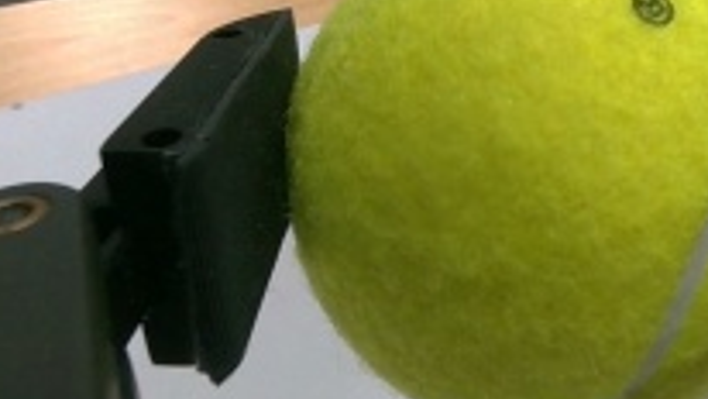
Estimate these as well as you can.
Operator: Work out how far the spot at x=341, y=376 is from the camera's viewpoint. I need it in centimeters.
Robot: About 28.0 centimeters.
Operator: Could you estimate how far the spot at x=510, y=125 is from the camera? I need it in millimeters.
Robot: About 75 millimeters.
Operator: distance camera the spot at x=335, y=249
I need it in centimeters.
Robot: About 9.2 centimeters.
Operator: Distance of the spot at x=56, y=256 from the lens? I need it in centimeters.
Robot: About 7.3 centimeters.
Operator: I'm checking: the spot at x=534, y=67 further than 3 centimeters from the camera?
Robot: Yes.
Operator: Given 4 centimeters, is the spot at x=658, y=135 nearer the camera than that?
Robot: No.
